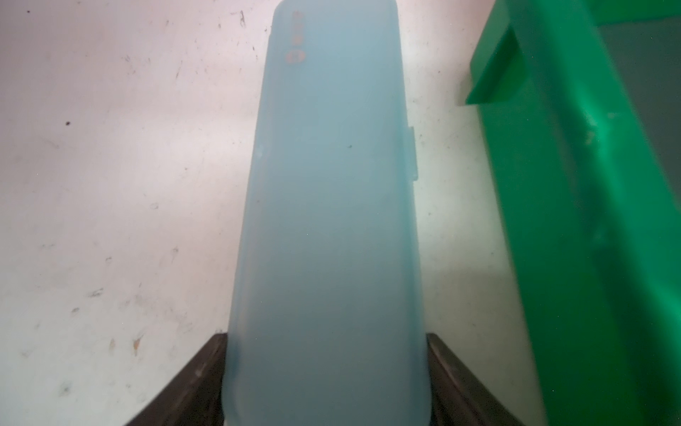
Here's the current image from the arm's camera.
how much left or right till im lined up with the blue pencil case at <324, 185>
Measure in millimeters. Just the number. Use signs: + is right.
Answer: -5
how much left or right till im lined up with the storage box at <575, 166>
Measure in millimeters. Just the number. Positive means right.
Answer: 62
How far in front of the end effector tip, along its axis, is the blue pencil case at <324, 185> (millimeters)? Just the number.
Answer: 49
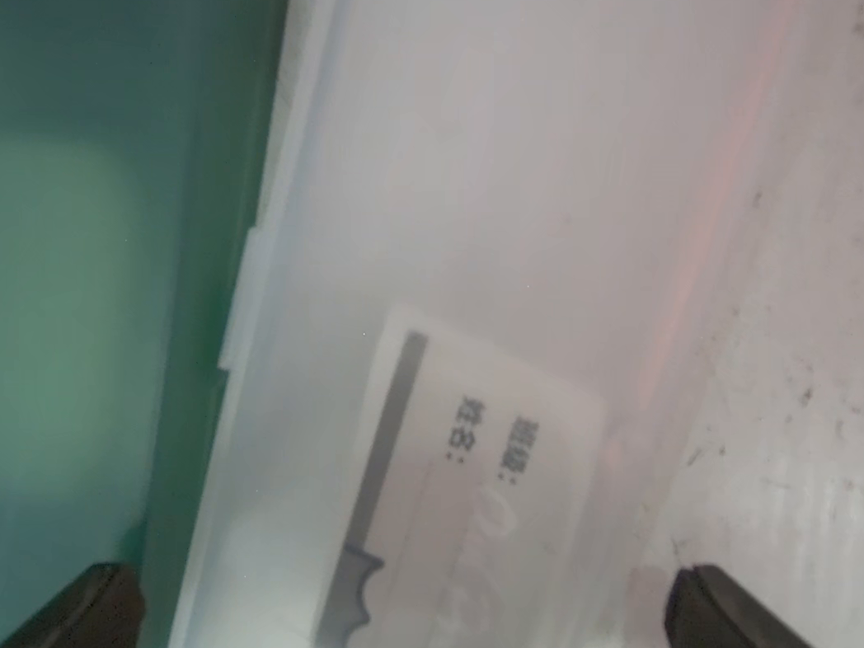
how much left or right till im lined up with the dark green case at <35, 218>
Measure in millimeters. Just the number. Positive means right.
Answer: -71
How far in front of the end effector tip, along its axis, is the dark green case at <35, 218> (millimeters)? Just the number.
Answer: 31
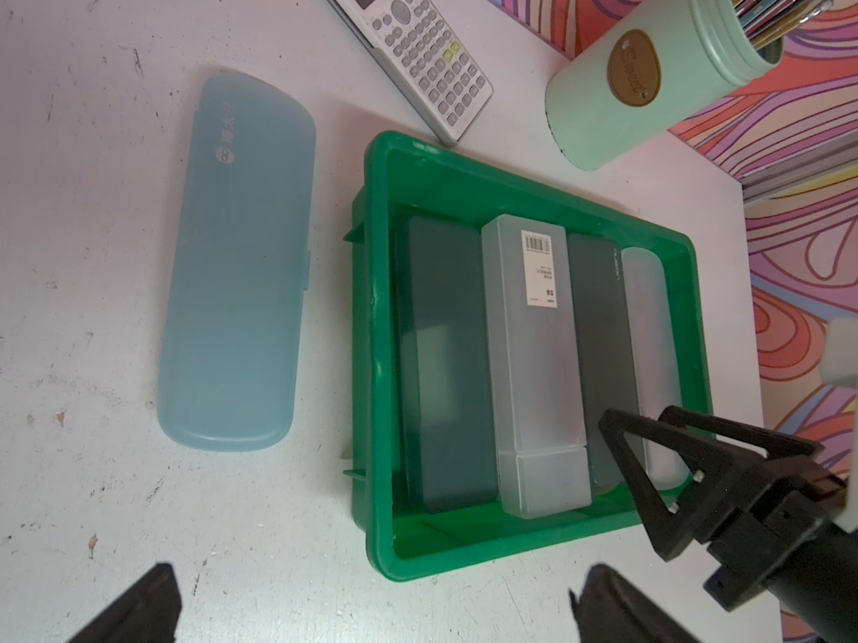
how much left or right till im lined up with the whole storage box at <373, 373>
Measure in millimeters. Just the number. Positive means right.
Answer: -2
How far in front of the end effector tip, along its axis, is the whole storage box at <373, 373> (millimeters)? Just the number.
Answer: 141
